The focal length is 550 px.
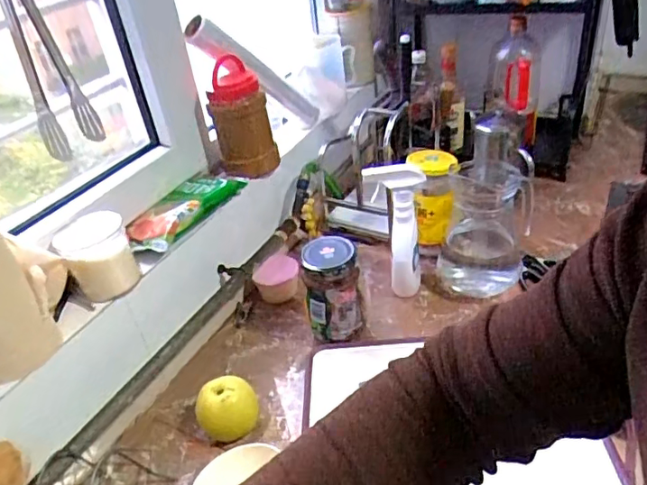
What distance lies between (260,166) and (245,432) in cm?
44.6

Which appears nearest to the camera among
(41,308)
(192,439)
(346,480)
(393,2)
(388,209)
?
(346,480)

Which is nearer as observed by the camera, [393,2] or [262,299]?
[262,299]

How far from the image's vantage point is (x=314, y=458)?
0.305 meters

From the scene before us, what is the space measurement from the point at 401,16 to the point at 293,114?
376mm

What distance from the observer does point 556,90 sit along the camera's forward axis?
3.939 ft

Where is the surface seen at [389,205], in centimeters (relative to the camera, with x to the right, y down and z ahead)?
(11.8, -6.7, 98.1)

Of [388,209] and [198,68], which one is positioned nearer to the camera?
[198,68]

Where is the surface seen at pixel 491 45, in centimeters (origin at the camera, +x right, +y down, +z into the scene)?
(32.6, -38.3, 106.1)

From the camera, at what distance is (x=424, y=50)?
1.064 metres

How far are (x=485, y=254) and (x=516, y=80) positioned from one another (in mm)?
383

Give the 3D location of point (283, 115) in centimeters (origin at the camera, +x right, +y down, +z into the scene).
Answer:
(-7.5, -24.0, 103.2)

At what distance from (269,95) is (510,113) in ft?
1.599

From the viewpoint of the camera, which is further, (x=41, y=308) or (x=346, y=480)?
(x=41, y=308)

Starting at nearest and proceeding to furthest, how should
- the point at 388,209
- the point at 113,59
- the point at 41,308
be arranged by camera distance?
the point at 41,308 → the point at 113,59 → the point at 388,209

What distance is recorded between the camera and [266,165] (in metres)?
0.937

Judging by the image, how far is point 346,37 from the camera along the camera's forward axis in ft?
3.505

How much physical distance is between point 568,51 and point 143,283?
98.8 cm

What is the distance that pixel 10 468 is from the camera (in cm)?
57.1

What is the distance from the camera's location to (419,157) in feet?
2.923

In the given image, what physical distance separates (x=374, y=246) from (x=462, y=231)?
19.5cm

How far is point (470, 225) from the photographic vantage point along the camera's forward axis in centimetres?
88.5

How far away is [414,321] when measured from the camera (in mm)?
856
